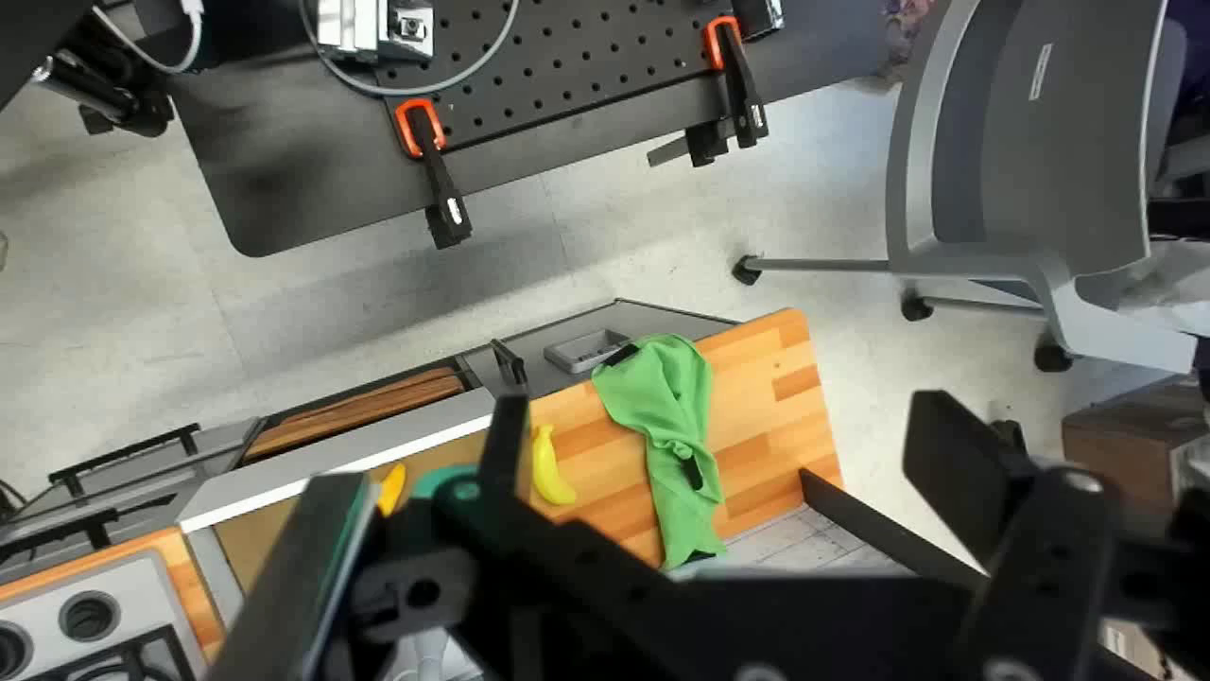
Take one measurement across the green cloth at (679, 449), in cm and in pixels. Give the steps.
True size ≈ 26.4 cm
Opposite edges: (638, 340), (719, 552)
Size in the image = √((719 − 638)² + (552 − 340)²) = 227 px
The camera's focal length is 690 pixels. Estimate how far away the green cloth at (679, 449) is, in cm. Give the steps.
Distance from the camera = focal length × true size / size in the image = 690 × 26.4 / 227 = 80.2 cm
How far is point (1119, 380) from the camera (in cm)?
173.5
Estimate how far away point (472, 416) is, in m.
0.818
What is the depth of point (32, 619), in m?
0.657
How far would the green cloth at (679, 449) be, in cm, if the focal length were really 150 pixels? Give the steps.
Distance from the camera = focal length × true size / size in the image = 150 × 26.4 / 227 = 17.4 cm
